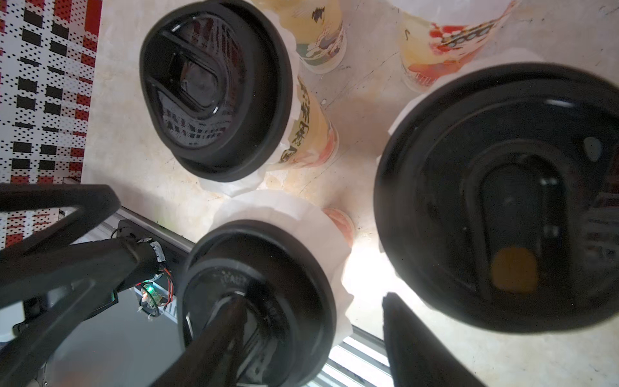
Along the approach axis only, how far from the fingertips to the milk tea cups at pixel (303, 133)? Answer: 8.9 cm
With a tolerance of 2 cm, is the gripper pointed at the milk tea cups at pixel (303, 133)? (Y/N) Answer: N
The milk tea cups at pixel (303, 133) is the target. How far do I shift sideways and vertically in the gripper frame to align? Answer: left 0.7 cm, up 5.3 cm
